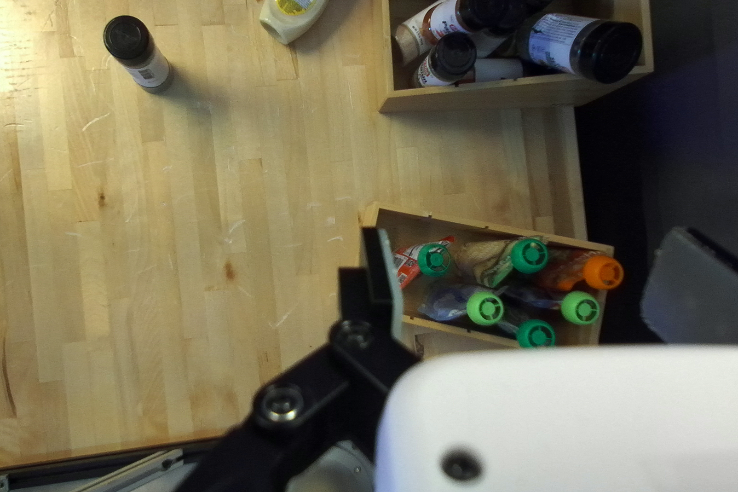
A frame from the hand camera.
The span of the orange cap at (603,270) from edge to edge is 0.036m.
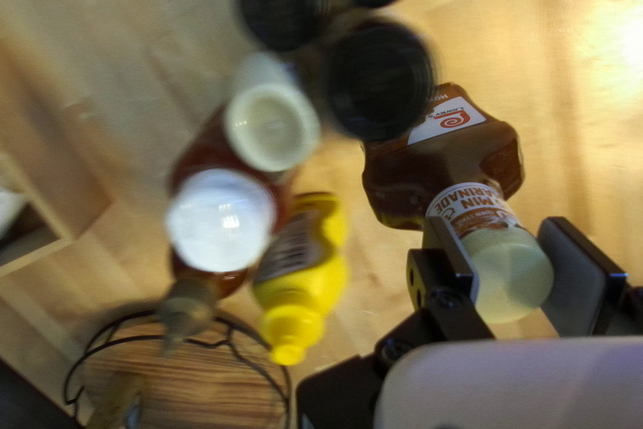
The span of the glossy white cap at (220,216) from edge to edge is 0.052m.
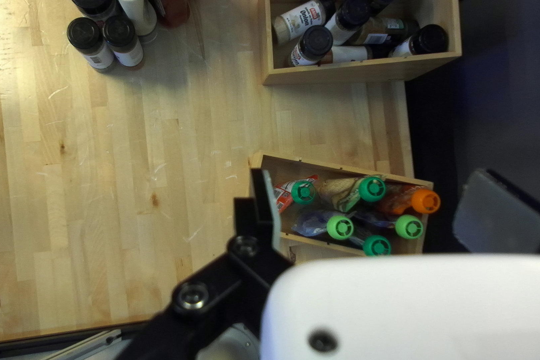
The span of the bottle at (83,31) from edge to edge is 0.039m.
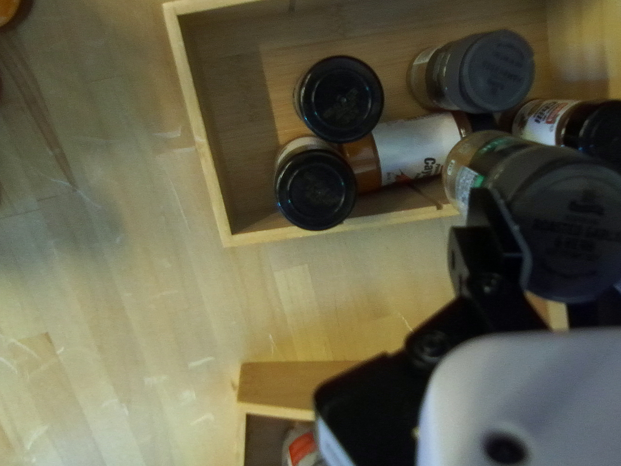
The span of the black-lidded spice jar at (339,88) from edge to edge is 0.044m.
